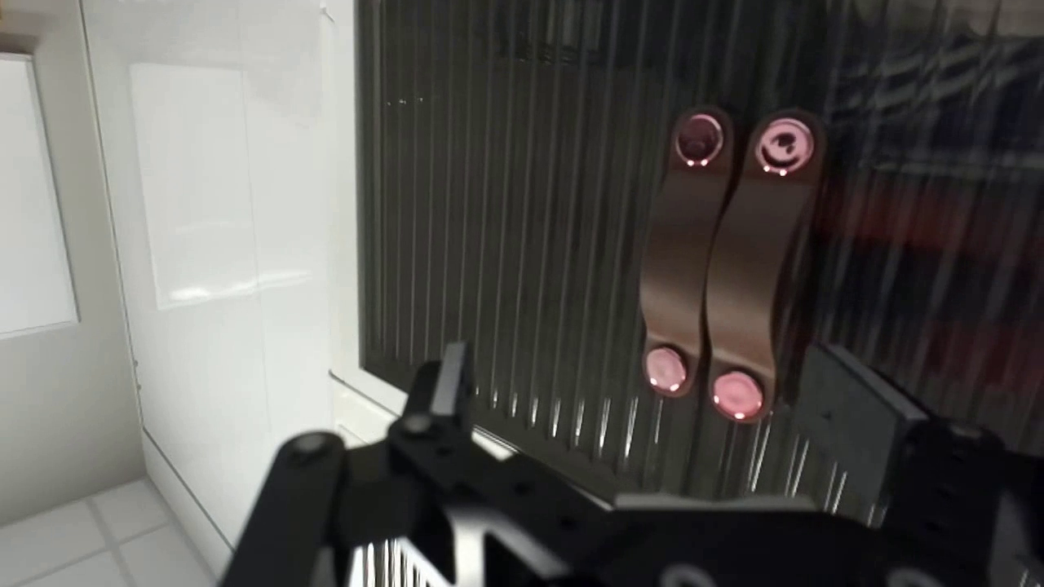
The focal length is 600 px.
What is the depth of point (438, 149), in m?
0.272
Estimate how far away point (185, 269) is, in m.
1.628
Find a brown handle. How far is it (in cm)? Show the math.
Pixel: (770, 206)
Edge pixels: (724, 415), (787, 111)
Span in the image = √((787 - 724)² + (415 - 111)²) = 310 px
Real span ≈ 9.5 cm
Depth = focal length × real span / span in the image = 600 × 9.5 / 310 = 18.4 cm
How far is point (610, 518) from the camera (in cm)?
8.5
